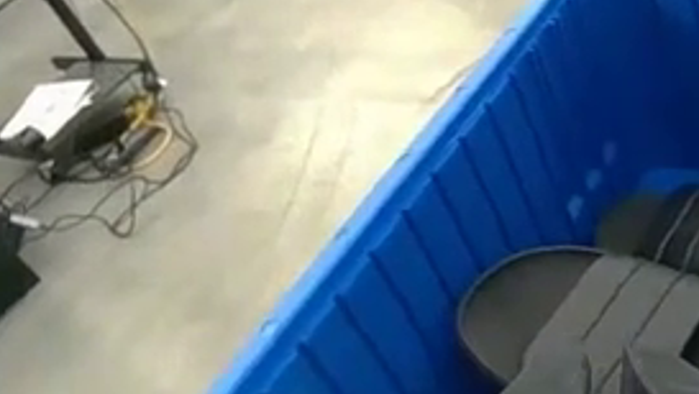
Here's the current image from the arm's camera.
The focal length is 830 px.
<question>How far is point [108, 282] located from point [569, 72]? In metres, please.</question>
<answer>2.05</answer>
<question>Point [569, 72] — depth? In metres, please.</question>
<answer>0.57</answer>
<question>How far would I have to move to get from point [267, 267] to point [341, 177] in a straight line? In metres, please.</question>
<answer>0.34</answer>
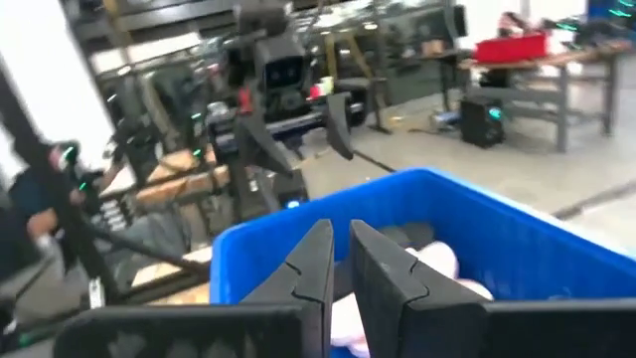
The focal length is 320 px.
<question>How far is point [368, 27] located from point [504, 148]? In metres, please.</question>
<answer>2.50</answer>
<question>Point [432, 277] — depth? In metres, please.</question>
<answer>0.07</answer>
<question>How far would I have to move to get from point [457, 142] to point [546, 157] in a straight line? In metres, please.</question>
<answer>0.99</answer>
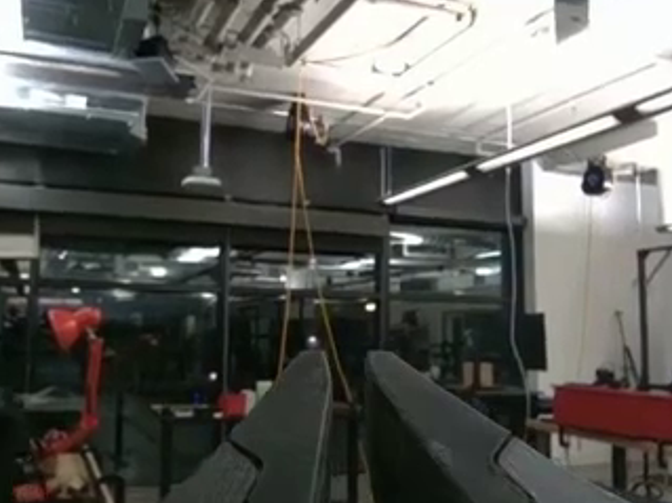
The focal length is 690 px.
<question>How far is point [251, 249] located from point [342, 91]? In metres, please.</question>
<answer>1.36</answer>
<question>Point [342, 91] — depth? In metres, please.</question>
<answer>4.25</answer>
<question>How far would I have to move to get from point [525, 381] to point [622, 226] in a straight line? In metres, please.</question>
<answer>2.17</answer>
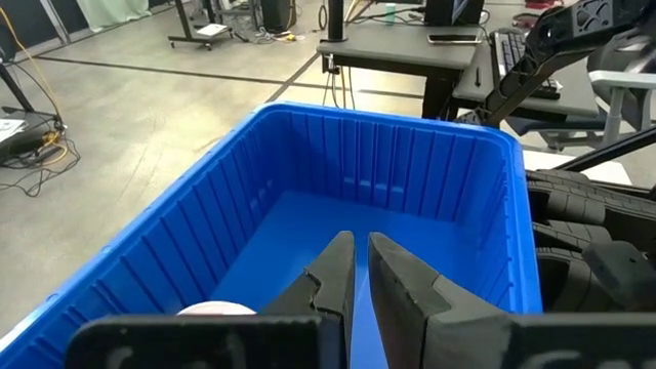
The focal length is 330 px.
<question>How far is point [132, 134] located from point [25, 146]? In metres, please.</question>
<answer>0.71</answer>
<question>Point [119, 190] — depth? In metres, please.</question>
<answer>2.00</answer>
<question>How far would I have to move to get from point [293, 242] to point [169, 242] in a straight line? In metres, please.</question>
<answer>0.23</answer>
